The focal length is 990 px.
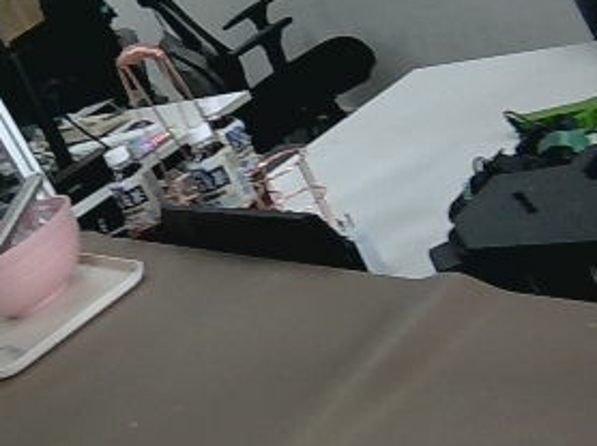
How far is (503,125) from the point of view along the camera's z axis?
1.321 meters

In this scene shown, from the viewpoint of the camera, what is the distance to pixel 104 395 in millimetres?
904

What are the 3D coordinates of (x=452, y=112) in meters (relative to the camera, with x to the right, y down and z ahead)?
(0.219, -0.159, 1.463)

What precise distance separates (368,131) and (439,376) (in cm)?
92.0

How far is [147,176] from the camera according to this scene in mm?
1292

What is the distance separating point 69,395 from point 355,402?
0.358m

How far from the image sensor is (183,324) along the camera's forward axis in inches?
38.12

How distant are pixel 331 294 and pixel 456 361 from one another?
20.3 centimetres

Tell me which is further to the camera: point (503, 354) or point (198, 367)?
point (198, 367)

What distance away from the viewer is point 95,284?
1.189 meters

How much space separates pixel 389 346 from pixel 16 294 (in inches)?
23.29

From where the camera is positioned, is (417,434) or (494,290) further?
(494,290)

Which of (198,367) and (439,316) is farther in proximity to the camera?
(198,367)

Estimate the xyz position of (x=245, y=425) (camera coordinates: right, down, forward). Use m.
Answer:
(-0.039, 0.151, 0.740)

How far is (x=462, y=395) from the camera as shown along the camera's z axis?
648 mm

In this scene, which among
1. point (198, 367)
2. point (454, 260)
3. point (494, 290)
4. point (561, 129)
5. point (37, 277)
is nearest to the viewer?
point (494, 290)

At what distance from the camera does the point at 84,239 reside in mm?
1385

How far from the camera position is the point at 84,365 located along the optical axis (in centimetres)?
99.1

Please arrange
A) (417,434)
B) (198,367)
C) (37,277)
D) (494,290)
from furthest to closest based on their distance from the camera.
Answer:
(37,277) → (198,367) → (494,290) → (417,434)

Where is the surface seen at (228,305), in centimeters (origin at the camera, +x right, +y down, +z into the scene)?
(-6.7, 8.0, 95.2)

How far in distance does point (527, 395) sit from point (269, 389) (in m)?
0.224

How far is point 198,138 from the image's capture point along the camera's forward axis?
119.4 cm

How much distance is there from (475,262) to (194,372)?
25.6cm
